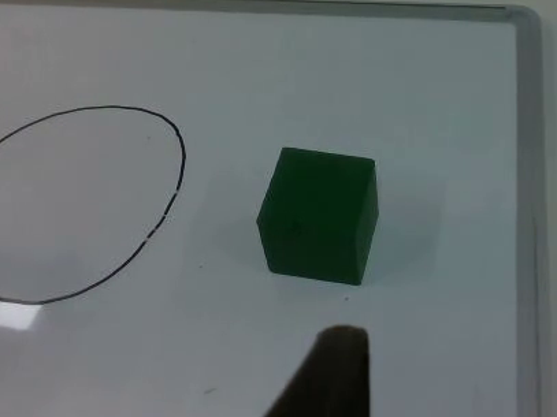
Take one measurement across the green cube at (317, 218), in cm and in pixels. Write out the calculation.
Real size ~ 6.5 cm
Endpoints: (309, 277), (327, 151)
Apparent size = sqrt((327 - 309)**2 + (277 - 151)**2) = 127 px
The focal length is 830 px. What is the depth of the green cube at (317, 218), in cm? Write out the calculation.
Depth = focal length * real size / apparent size = 830 * 6.5 / 127 = 42.5 cm
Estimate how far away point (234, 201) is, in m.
0.471
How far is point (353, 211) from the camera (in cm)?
39.9
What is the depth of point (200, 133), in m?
0.507
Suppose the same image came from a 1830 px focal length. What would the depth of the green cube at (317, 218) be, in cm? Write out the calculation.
Depth = focal length * real size / apparent size = 1830 * 6.5 / 127 = 93.7 cm
